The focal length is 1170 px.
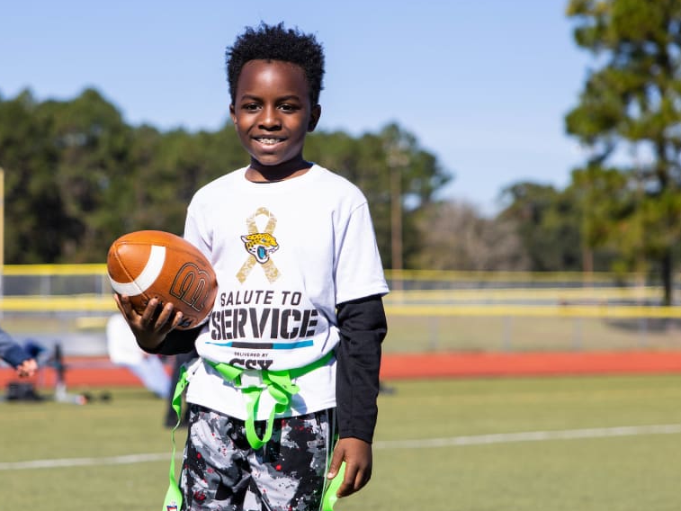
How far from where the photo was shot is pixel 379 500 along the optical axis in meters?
7.74

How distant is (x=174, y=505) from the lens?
11.3 ft

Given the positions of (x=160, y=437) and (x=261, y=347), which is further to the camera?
(x=160, y=437)

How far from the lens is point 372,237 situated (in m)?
3.54

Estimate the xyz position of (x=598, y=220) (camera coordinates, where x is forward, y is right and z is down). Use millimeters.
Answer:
(42517, 9225, -1244)

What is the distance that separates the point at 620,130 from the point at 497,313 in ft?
38.6

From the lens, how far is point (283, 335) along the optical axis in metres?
3.38

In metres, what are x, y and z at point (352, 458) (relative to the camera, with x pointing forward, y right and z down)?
(3.23, 0.03, 0.56)

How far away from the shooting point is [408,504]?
298 inches

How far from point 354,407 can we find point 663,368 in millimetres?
25272

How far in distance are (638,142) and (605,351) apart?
12605 millimetres

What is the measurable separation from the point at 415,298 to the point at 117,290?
151 ft

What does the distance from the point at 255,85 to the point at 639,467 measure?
7.06 m

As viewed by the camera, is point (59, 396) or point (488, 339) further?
point (488, 339)

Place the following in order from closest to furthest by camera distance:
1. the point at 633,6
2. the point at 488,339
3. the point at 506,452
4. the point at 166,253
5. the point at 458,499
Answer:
the point at 166,253 → the point at 458,499 → the point at 506,452 → the point at 488,339 → the point at 633,6

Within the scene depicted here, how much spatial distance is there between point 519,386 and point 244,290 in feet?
59.4

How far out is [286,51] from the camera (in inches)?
137

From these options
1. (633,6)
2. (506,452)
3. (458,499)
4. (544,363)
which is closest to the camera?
(458,499)

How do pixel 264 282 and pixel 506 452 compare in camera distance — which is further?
pixel 506 452

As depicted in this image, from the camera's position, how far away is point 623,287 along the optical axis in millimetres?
57920

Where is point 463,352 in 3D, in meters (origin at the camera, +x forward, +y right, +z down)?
(29.34, 3.05, 2.40)

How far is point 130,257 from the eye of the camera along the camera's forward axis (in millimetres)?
3299

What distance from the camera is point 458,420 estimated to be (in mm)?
13905
